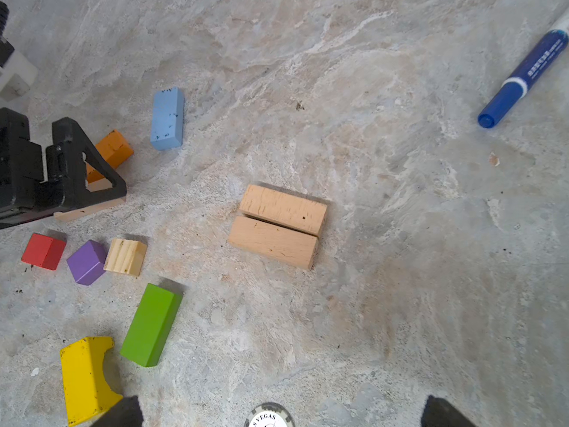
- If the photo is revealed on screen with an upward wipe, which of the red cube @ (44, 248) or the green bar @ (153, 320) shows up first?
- the green bar
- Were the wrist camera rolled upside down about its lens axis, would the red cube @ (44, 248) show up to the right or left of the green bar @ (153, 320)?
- right
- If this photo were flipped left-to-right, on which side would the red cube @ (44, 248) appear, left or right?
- right
